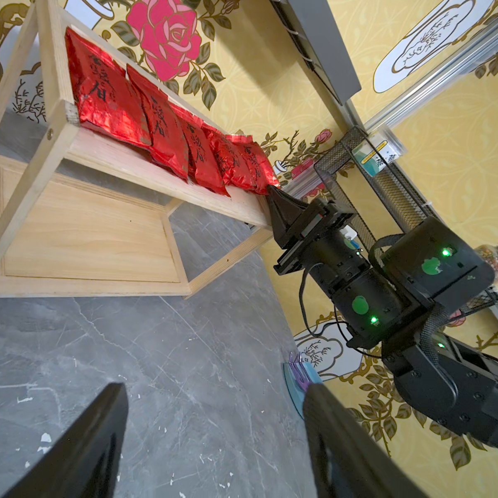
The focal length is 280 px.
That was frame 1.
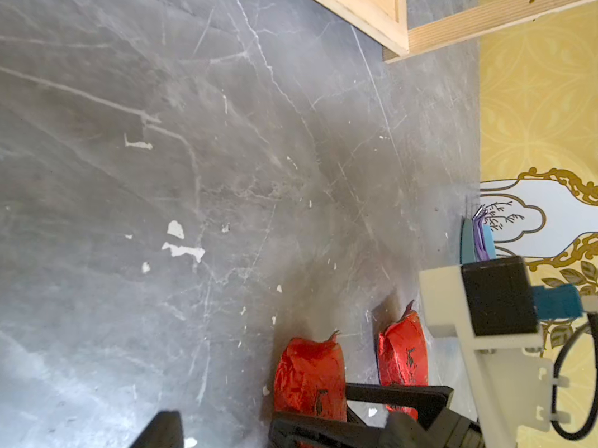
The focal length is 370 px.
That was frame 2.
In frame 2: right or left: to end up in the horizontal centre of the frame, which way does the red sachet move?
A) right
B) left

B)

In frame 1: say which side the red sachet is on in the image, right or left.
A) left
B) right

A)

